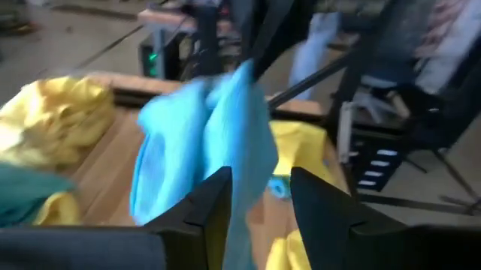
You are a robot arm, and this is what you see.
Input: Tell me which way, left or right, the TCP should go for the teal microfiber towel at [204, 123].
Output: left
Input: Tell me whether the jaws would still fall short of the teal microfiber towel at [204, 123] once pushed 4 cm along their axis.
Output: yes
Input: How far should the fingers shift up or down, in the wrist frame, to be in line with the teal microfiber towel at [204, 123]? Report lengths in cm.
Output: 0.8 cm up
